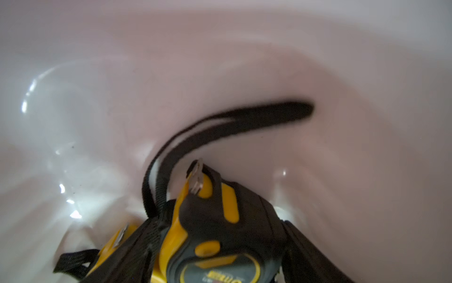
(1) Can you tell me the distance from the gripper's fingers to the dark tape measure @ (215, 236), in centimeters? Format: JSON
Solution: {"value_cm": 2.8}
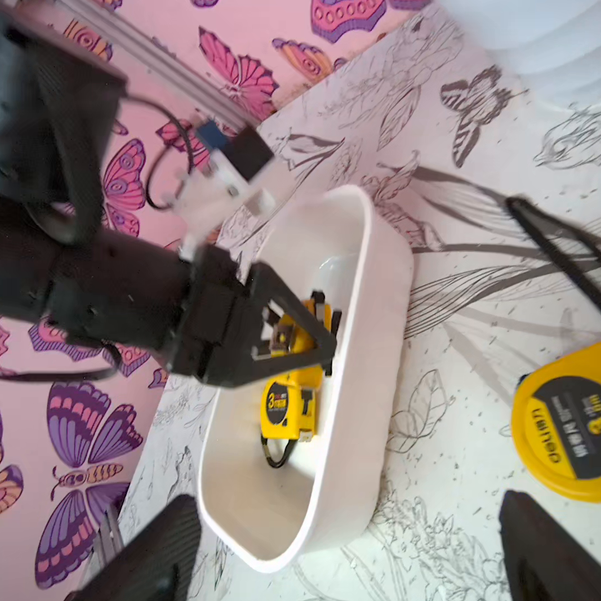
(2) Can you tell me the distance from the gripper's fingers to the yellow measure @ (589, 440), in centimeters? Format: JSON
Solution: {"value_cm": 11.5}
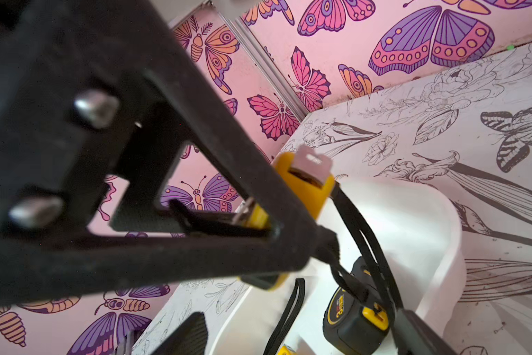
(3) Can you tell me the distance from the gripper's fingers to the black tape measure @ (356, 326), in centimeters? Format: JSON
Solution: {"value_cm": 10.1}
